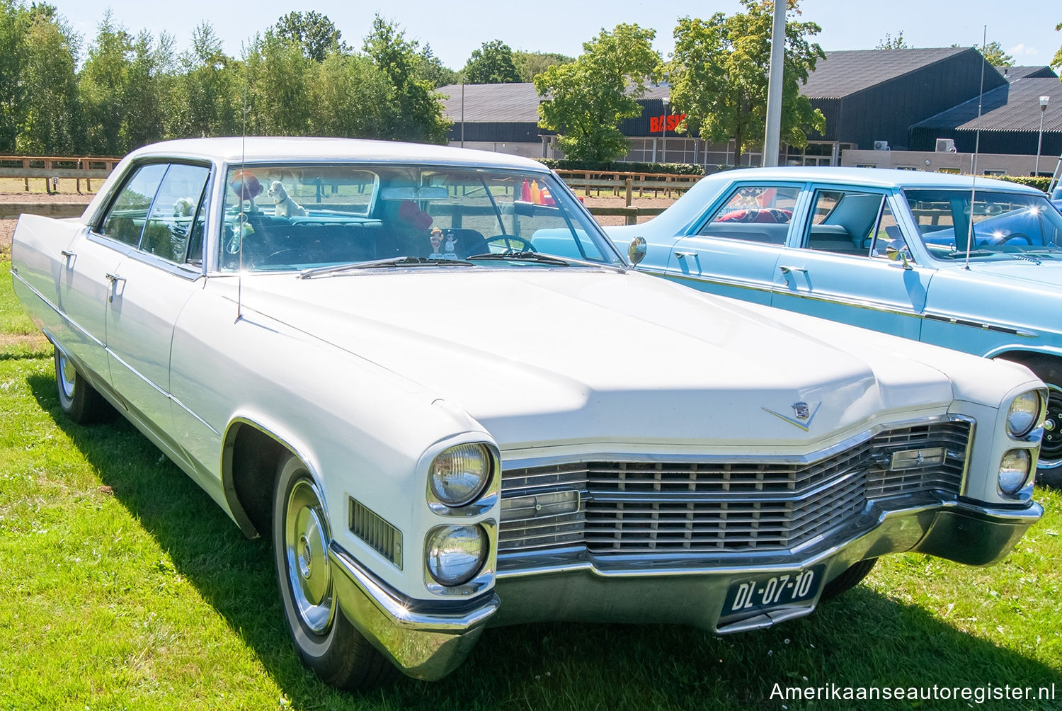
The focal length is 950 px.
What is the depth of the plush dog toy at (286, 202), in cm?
361.1
